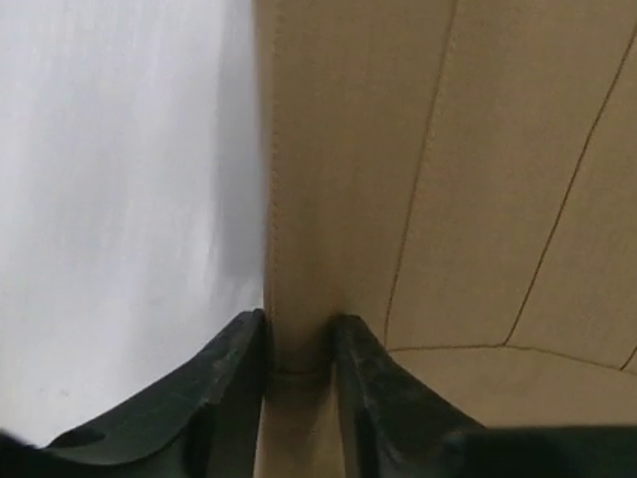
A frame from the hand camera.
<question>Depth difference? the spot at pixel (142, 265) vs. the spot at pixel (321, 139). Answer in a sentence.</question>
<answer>Depth difference is 3.2 centimeters.</answer>
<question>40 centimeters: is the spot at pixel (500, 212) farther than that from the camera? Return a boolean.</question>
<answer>false</answer>
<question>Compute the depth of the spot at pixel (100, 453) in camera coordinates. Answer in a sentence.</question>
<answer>The camera is 6.3 centimeters from the spot at pixel (100, 453).</answer>
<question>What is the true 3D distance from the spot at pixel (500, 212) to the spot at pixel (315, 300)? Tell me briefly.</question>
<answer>Just about 5.6 centimeters.</answer>
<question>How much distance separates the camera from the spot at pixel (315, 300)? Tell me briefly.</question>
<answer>About 14.6 centimeters.</answer>
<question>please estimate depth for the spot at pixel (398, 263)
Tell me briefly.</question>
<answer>Estimated at 16.1 centimeters.</answer>
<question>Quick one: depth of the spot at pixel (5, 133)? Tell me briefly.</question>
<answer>Maybe 16.0 centimeters.</answer>
